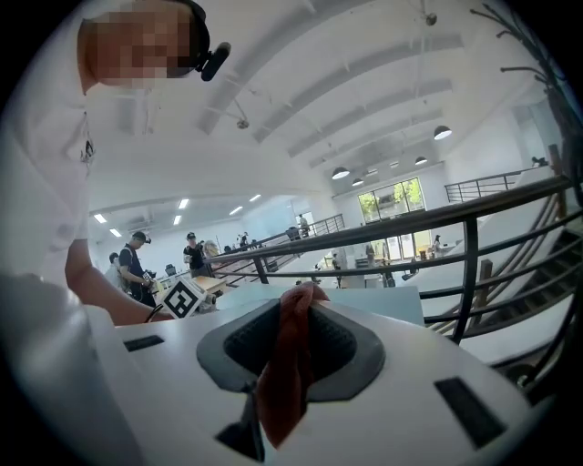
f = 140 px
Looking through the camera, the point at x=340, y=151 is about 15.7 feet away.
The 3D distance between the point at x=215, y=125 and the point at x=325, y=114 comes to 9.2 feet.
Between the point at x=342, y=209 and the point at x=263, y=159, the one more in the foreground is the point at x=263, y=159.
